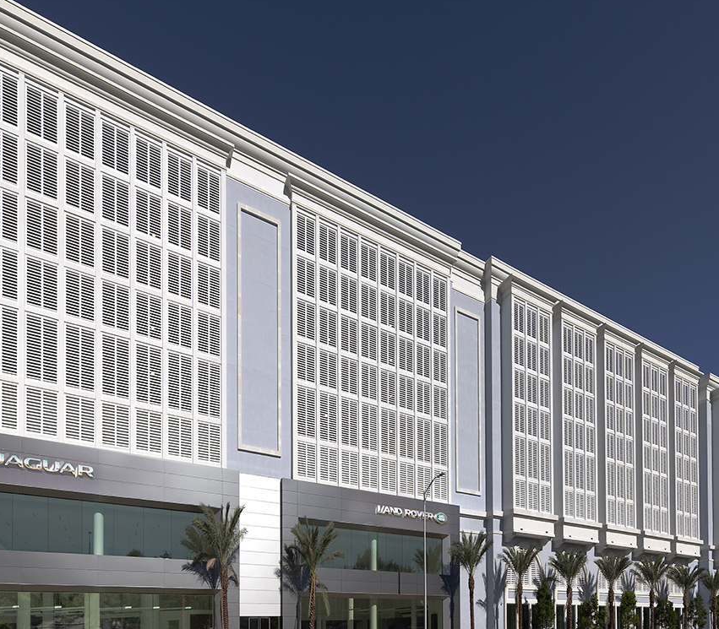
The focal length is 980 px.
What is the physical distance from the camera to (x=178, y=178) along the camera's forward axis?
175 feet

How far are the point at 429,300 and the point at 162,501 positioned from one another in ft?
98.8

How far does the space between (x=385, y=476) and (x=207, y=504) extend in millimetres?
18136

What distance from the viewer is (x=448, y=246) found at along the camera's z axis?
249 feet

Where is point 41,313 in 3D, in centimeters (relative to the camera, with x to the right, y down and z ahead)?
(-1449, -4, 4460)

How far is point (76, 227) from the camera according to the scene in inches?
1851

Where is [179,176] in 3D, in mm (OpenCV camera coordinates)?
(-9844, -7533, 53396)

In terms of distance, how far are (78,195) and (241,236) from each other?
11672mm

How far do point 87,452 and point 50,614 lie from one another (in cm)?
719

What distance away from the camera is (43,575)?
43279 mm

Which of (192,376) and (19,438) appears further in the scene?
(192,376)

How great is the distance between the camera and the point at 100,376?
154 ft

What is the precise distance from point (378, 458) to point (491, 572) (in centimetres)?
1741

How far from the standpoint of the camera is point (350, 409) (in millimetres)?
64105

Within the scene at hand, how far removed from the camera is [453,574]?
72.4m

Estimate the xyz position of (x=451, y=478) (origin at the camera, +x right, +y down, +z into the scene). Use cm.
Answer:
(679, 1209, 7347)

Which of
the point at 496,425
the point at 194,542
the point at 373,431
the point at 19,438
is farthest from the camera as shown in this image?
the point at 496,425

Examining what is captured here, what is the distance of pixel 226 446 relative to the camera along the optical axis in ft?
177

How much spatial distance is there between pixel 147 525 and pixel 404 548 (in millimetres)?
23778

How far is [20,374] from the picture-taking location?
43.2 m

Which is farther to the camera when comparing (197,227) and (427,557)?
(427,557)

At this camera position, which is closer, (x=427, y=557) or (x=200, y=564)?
(x=200, y=564)

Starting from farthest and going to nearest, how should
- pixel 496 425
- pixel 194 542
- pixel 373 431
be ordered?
pixel 496 425 → pixel 373 431 → pixel 194 542
